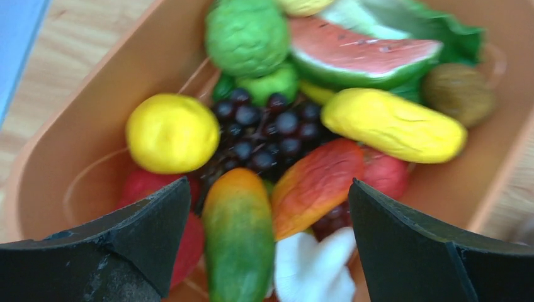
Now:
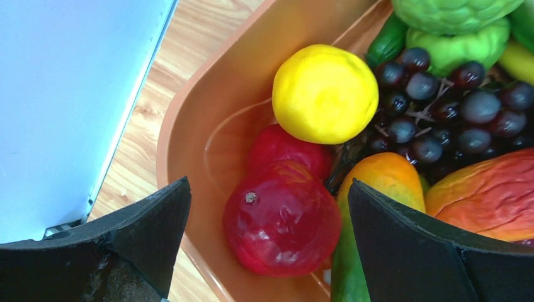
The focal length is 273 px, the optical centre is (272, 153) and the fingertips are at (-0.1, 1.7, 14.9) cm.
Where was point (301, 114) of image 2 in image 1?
[153, 151]
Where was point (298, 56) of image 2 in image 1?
[144, 105]
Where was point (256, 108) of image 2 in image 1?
[120, 155]
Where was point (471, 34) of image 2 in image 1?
[269, 75]
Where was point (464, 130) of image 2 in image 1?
[282, 140]
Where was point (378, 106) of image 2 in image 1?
[222, 134]
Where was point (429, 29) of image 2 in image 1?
[239, 75]
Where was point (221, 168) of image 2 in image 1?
[88, 214]
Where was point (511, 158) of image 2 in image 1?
[312, 153]
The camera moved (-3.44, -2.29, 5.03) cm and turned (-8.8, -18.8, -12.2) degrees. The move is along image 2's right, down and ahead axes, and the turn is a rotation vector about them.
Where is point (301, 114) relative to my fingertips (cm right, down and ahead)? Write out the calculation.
In image 1: (153, 151)
Lens distortion: small
Corrected for the turn = (153, 151) rotated by (8.8, 18.8, 12.2) degrees = (255, 96)
Parallax in x = 255 - 301 = -46 px
Pixels from centre = 255 - 272 = -17 px
Depth = (focal length × move right - pixels from centre × move ahead) / parallax = (273 × (-3.44) - (-17) × 5.03) / (-46) = (-939.12 - (-85.51)) / (-46) = -853.61 / (-46) = 18.6 cm
Right of the camera = (x - centre x) × depth / focal length = (301 - 272) × 18.6 / 273 = 2.0 cm
Down from the camera = (y - centre y) × depth / focal length = (114 - 153) × 18.6 / 273 = -2.7 cm
Offset = (right, down, depth) - fingertips = (2.0, -2.7, 18.6) - (-0.1, 1.7, 14.9) = (2.1, -4.4, 3.7) cm
Between the fingers? no
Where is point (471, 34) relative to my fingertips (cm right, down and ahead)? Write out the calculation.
In image 1: (269, 75)
Lens distortion: small
Corrected for the turn = (269, 75) rotated by (8.8, 18.8, 12.2) degrees = (388, 32)
Parallax in x = 388 - 471 = -83 px
Pixels from centre = 388 - 272 = 116 px
Depth = (focal length × move right - pixels from centre × move ahead) / parallax = (273 × (-3.44) - 116 × 5.03) / (-83) = (-939.12 - 583.48) / (-83) = -1522.6 / (-83) = 18.3 cm
Right of the camera ≈ 13.6 cm
Down from the camera ≈ -8.1 cm
Offset = (right, down, depth) - fingertips = (13.6, -8.1, 18.3) - (-0.1, 1.7, 14.9) = (13.7, -9.8, 3.4) cm
Between the fingers? no
